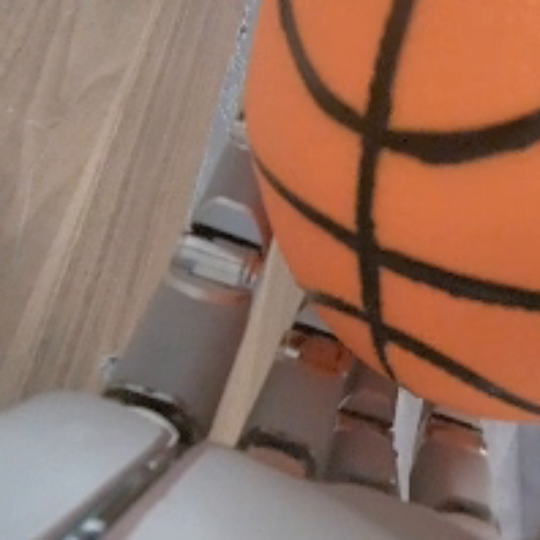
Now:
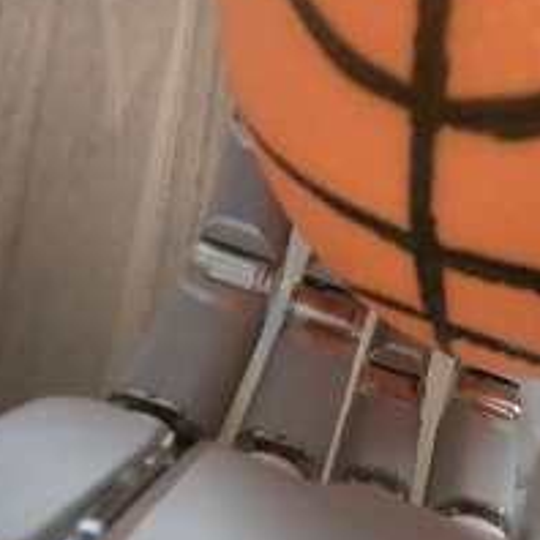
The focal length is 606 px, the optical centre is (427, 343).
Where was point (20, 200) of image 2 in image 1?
out of view
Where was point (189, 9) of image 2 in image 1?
[105, 144]
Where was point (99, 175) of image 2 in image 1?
out of view
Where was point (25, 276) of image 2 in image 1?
out of view
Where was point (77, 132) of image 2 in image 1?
out of view
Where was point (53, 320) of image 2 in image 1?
out of view
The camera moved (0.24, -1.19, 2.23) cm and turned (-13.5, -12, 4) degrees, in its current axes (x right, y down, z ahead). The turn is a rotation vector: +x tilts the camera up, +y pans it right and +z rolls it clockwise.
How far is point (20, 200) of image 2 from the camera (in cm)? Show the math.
Same point in image 1: out of view, so can't triangulate
Depth by eye ≈ 16.6 cm
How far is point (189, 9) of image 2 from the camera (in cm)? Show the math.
Same point in image 1: (105, 144)
Lens distortion: small, but non-square pixels can throw off triangulation
Depth by eye ≈ 23.5 cm
